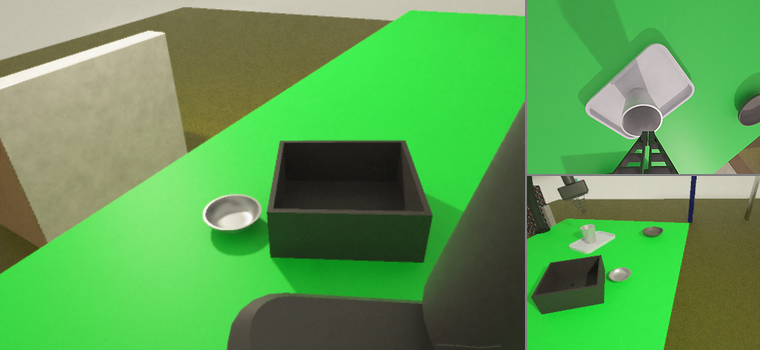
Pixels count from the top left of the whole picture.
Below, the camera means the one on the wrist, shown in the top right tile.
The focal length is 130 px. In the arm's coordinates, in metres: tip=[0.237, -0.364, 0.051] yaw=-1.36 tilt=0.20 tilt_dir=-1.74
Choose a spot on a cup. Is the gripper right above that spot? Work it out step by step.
Cup: at (640, 114)
Where the gripper would land: (642, 103)
Offset right in the image ≈ -0.003 m
Offset up in the image ≈ -0.057 m
Image right, in the arm's axes = (cos(yaw), sin(yaw)) = (cos(-1.36), sin(-1.36)) = (0.209, -0.978)
Image up, in the arm's axes = (-sin(yaw), cos(yaw)) = (0.978, 0.209)
Move = offset right * image right + offset up * image up = -0.003 * (0.209, -0.978) + (-0.057) * (0.978, 0.209) = (-0.056, -0.009) m
Goal = tip + move = (0.237, -0.364) + (-0.056, -0.009) = (0.181, -0.373) m
Length of the move = sqrt((-0.056)^2 + (-0.009)^2) = 0.057 m
Lined up (within 0.02 m)? 0.057 >= 0.02, so no
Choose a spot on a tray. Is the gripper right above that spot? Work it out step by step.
Tray: at (647, 76)
Where the gripper would land: (642, 103)
Offset right in the image ≈ 0.020 m
Offset up in the image ≈ 0.017 m
Image right, in the arm's axes = (cos(yaw), sin(yaw)) = (cos(-1.36), sin(-1.36)) = (0.209, -0.978)
Image up, in the arm's axes = (-sin(yaw), cos(yaw)) = (0.978, 0.209)
Move = offset right * image right + offset up * image up = 0.020 * (0.209, -0.978) + 0.017 * (0.978, 0.209) = (0.021, -0.016) m
Goal = tip + move = (0.237, -0.364) + (0.021, -0.016) = (0.258, -0.380) m
Length of the move = sqrt(0.021^2 + (-0.016)^2) = 0.026 m
Lined up (within 0.02 m)? 0.026 >= 0.02, so no
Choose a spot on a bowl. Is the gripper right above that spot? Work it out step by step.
Bowl: at (756, 108)
Where the gripper would land: (642, 103)
Offset right in the image ≈ 0.344 m
Offset up in the image ≈ -0.117 m
Image right, in the arm's axes = (cos(yaw), sin(yaw)) = (cos(-1.36), sin(-1.36)) = (0.209, -0.978)
Image up, in the arm's axes = (-sin(yaw), cos(yaw)) = (0.978, 0.209)
Move = offset right * image right + offset up * image up = 0.344 * (0.209, -0.978) + (-0.117) * (0.978, 0.209) = (-0.043, -0.361) m
Goal = tip + move = (0.237, -0.364) + (-0.043, -0.361) = (0.194, -0.725) m
Length of the move = sqrt((-0.043)^2 + (-0.361)^2) = 0.364 m
Lined up (within 0.02 m)? 0.364 >= 0.02, so no
